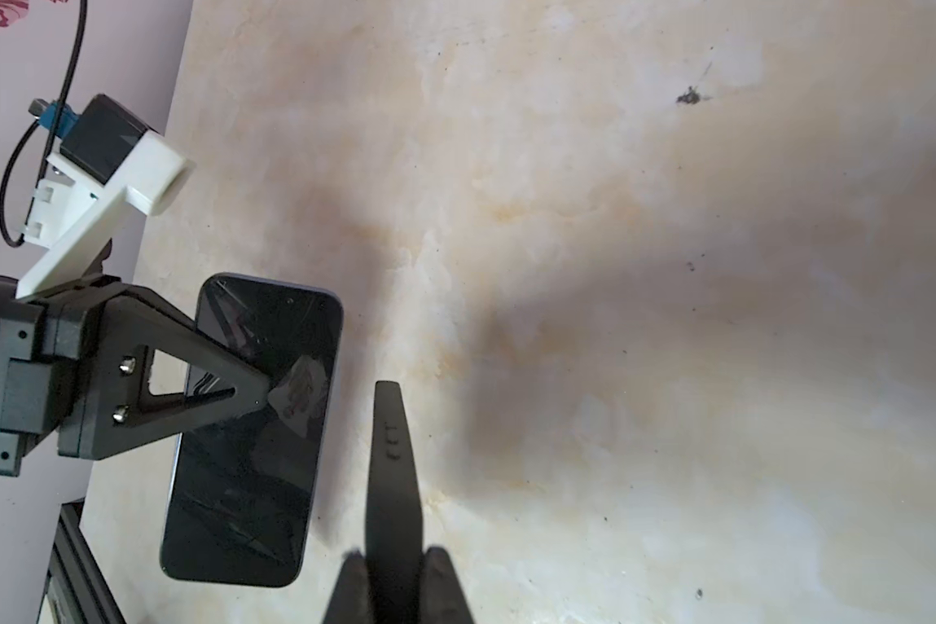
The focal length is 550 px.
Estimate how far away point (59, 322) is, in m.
0.219
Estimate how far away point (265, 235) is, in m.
0.404
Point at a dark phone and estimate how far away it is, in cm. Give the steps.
Position in the image: (248, 463)
Edge pixels: (225, 582), (274, 283)
Span in pixels = sqrt((274 - 225)**2 + (582 - 283)**2) = 303 px
Real span ~ 14.3 cm
Distance = focal length * real span / span in pixels = 550 * 14.3 / 303 = 26.0 cm
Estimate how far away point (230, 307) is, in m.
0.272
